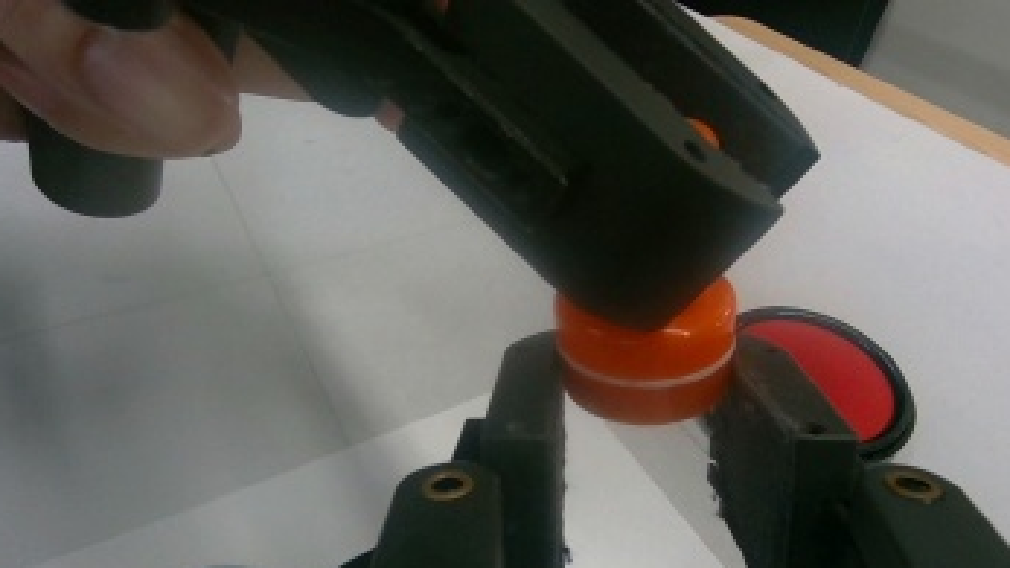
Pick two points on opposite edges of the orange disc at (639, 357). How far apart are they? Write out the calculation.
Physical size ≈ 2.3 cm
Edges: (562, 366), (733, 347)
Apparent size = √((733 - 562)² + (366 - 347)²) = 172 px
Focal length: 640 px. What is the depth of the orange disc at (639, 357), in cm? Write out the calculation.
Depth = focal length × physical size / apparent size = 640 × 2.3 / 172 = 8.6 cm
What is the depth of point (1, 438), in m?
0.174
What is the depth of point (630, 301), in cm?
8.8
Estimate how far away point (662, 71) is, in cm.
9.9
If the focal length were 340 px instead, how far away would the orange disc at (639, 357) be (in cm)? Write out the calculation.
Depth = focal length × physical size / apparent size = 340 × 2.3 / 172 = 4.5 cm
